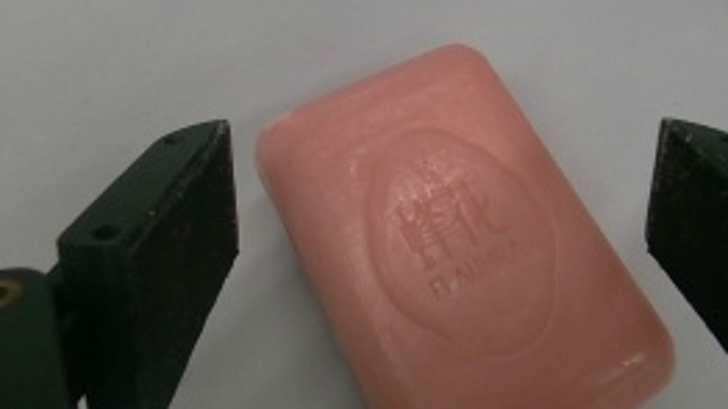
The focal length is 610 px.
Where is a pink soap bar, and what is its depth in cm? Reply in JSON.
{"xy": [501, 332], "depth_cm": 10.2}
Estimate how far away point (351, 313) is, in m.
0.105
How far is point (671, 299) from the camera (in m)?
0.132
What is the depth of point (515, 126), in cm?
12.0
